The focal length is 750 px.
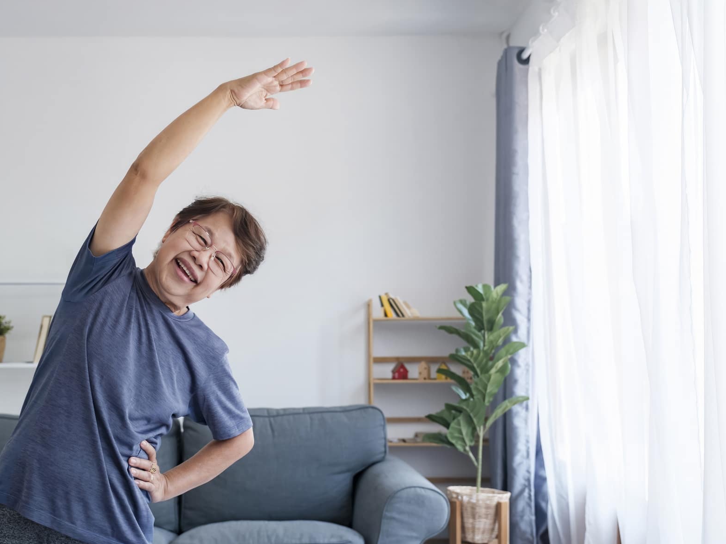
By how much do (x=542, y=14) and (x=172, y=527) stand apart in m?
2.81

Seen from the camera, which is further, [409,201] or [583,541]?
[409,201]

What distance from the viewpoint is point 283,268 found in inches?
157

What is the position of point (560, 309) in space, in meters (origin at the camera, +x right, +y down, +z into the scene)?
(0.80, 0.15, 3.07)

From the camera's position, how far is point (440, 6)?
146 inches

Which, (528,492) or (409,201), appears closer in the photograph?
(528,492)

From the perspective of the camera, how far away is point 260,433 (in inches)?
125

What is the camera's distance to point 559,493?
10.1 ft

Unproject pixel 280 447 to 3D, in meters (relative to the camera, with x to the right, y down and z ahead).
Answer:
(-0.35, 0.75, 3.18)

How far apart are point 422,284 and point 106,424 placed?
295 cm

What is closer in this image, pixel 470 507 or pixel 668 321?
pixel 668 321

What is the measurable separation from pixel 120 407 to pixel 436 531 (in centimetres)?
182

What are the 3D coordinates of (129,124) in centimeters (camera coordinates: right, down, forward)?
(-125, -79, 400)

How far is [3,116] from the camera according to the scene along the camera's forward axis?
13.0ft

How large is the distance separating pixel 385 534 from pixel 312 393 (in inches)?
53.3

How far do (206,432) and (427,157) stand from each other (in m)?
1.88

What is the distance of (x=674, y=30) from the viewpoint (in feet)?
6.47

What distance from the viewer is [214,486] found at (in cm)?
309

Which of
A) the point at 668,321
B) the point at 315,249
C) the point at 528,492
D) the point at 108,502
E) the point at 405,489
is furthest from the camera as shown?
the point at 315,249

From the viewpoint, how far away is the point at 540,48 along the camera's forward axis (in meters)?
3.24

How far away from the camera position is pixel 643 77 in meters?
2.16

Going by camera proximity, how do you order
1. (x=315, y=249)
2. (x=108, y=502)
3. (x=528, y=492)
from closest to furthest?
1. (x=108, y=502)
2. (x=528, y=492)
3. (x=315, y=249)

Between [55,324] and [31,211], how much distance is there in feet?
9.63
